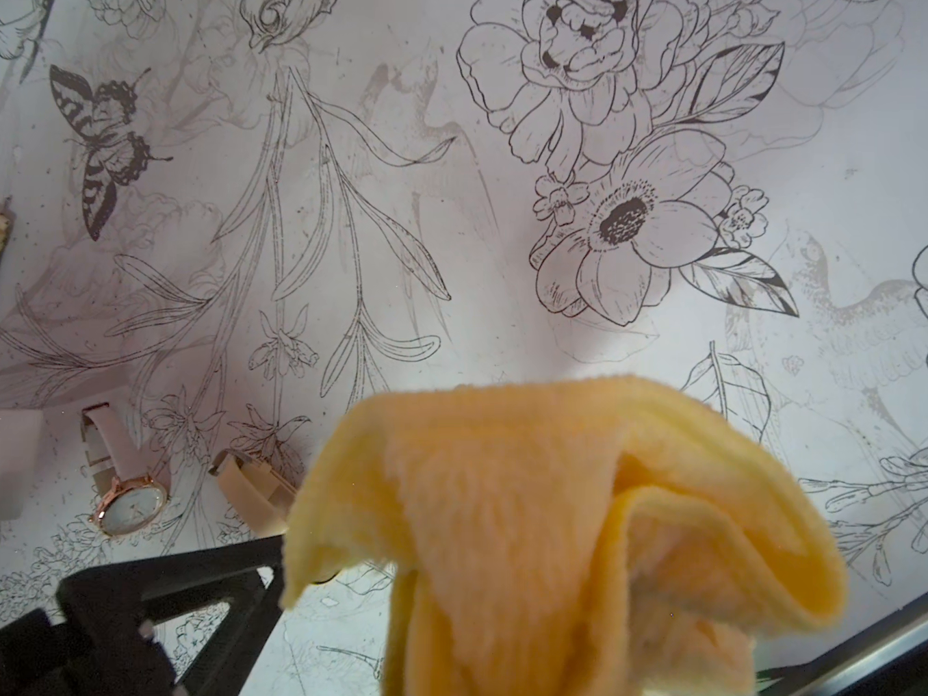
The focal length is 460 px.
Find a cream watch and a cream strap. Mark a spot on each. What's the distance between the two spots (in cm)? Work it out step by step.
Cream watch: pixel (132, 492), depth ~ 24.3 cm
Cream strap: pixel (260, 492), depth ~ 22.8 cm
Difference in the image plane ~ 7.6 cm
Depth difference = 24.3 - 22.8 = 1.5 cm
Distance = sqrt(difference in the image plane**2 + depth difference**2) = sqrt(7.6**2 + 1.5**2) = 7.7 cm
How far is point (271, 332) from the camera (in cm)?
24.3
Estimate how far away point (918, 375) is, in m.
0.19
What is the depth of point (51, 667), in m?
0.13
